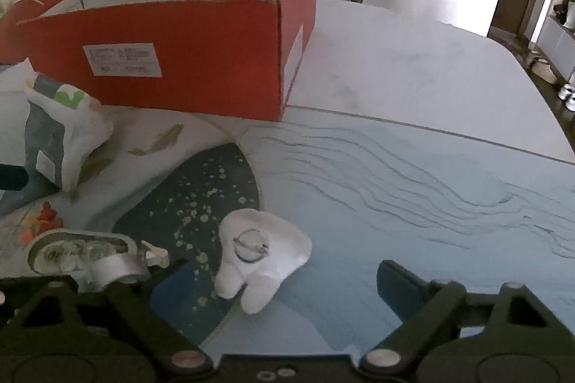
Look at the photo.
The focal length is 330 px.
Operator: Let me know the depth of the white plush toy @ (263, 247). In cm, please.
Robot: around 17.0 cm
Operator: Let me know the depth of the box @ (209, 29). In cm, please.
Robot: around 20.6 cm
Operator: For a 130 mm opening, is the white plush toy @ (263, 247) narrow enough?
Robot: yes
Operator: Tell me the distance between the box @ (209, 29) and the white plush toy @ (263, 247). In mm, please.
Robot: around 151 mm
